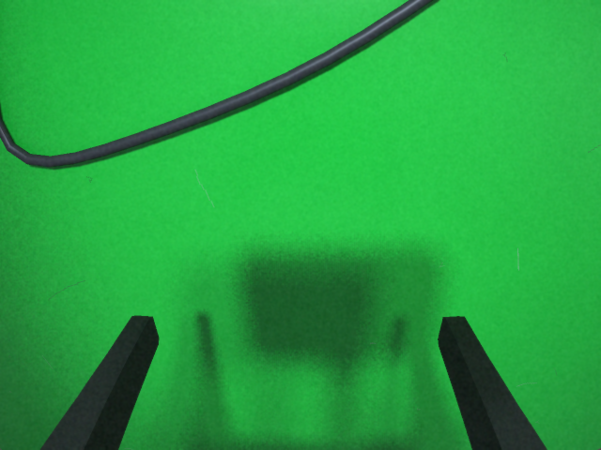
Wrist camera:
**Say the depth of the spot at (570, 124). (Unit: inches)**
5.2

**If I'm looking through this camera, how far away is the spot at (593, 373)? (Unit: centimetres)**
19.4

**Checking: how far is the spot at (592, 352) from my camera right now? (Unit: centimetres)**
18.5

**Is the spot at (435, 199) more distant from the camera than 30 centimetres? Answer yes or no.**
no

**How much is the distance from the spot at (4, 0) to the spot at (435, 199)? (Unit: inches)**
8.0

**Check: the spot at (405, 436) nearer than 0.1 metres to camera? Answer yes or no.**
no

